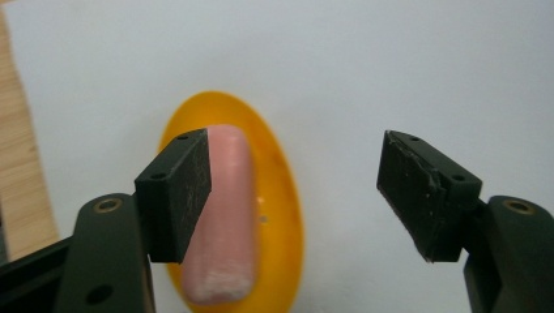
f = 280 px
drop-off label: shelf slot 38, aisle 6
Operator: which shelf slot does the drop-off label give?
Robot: the label gives shelf slot 38.
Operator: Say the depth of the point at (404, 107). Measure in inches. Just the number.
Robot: 9.2
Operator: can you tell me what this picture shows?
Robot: a close view between two black gripper fingers, with a pink oblong object on a yellow-orange oval dish sitting on a white surface.
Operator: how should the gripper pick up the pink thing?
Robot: grip it gently across its narrow sides and lift it straight up so it doesn't get squashed or drag the dish along.
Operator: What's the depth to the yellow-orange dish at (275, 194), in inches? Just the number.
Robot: 6.5
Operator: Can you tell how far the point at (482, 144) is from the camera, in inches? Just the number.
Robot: 9.0
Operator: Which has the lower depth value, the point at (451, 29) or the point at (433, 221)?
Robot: point at (433, 221)
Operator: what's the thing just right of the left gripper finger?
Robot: it's a pink, rounded, sausage-like object lying on an oval yellow-orange dish.
